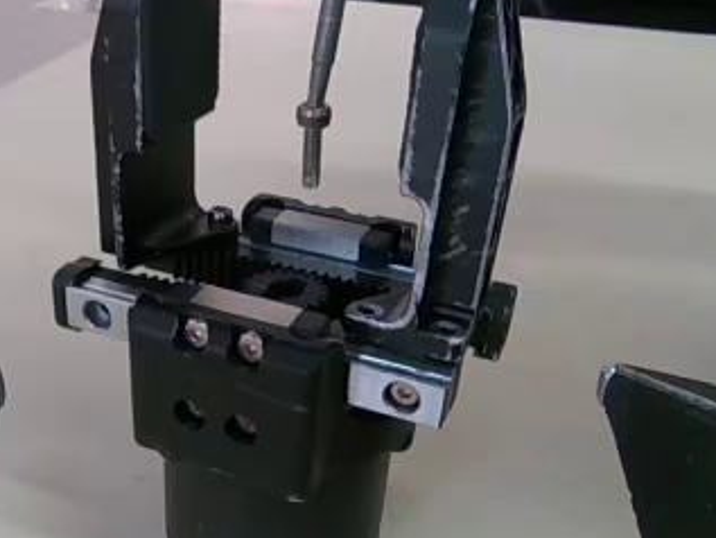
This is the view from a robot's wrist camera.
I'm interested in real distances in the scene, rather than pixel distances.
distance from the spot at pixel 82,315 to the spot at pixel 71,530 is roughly 5.4 cm
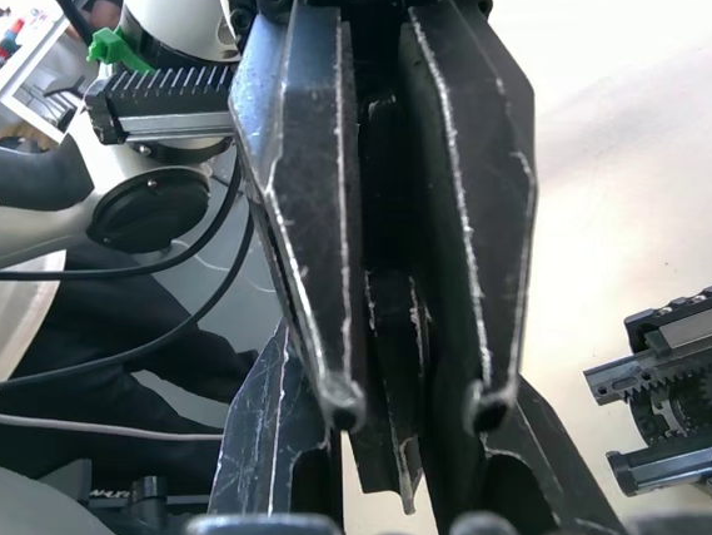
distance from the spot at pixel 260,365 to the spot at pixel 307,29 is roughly 4.8 cm
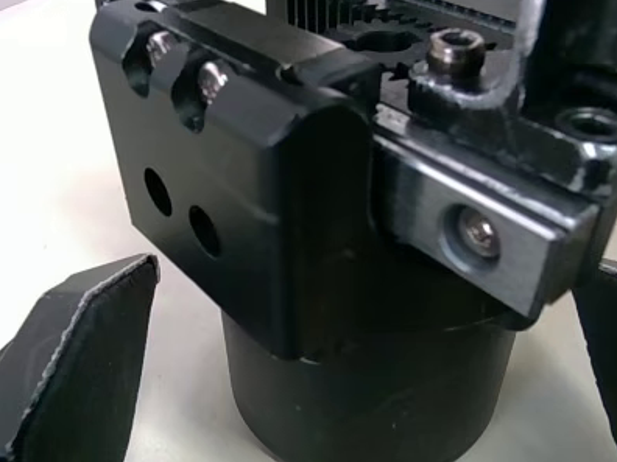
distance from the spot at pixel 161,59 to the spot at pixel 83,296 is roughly 3.2 cm
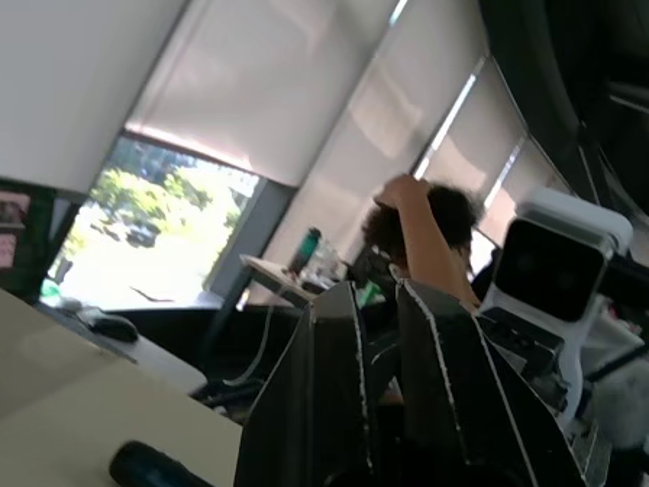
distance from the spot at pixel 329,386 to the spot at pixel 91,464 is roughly 47.3 cm
